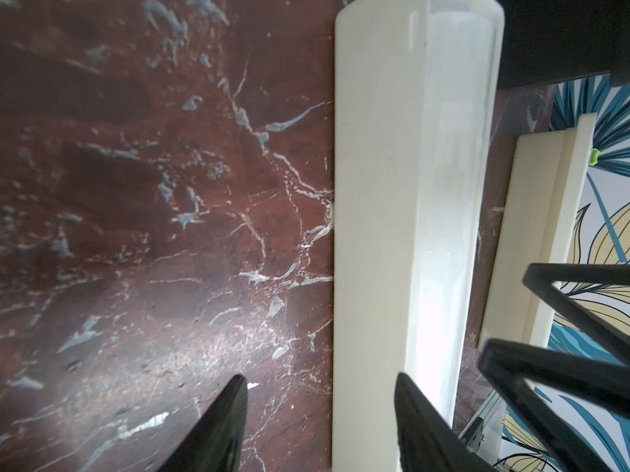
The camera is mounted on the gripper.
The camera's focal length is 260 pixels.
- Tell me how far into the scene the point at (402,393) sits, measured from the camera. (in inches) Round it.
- It's roughly 3 in from the lens.
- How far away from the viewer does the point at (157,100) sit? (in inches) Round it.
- Somewhere near 4 in.
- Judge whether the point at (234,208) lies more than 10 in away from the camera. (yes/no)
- No
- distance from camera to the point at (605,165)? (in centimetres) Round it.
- About 50 cm.
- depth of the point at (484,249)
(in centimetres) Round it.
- It's 39 cm away.
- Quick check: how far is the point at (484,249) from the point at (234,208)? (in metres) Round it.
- Estimated: 0.39 m.
